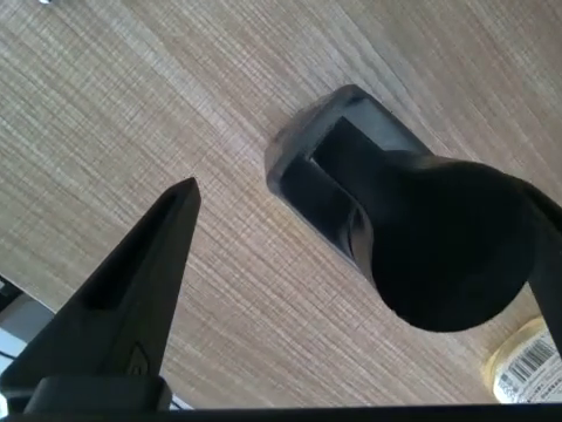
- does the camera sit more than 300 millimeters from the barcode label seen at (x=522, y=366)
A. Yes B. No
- B.
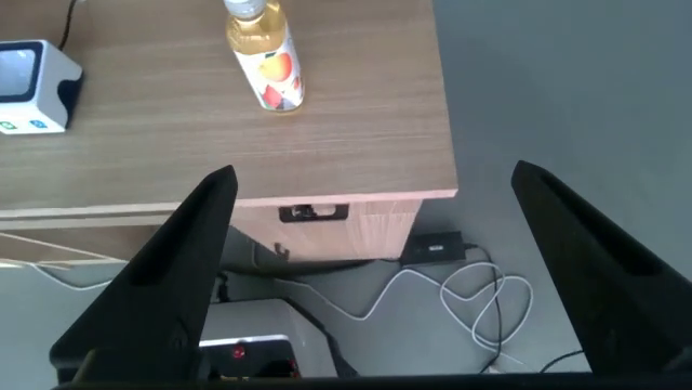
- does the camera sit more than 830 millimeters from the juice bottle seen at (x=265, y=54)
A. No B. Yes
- A.
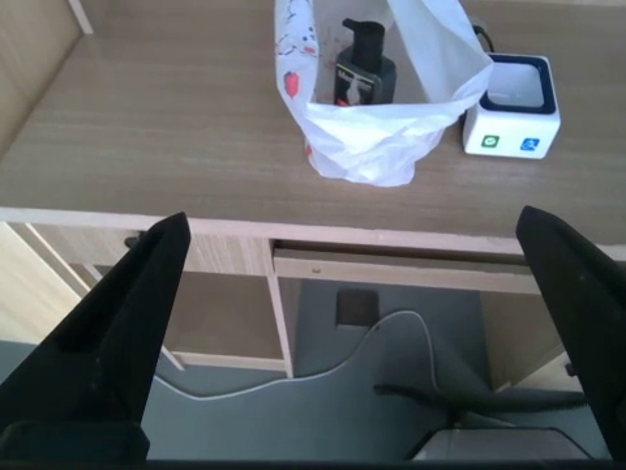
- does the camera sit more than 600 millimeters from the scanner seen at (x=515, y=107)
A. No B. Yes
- A.
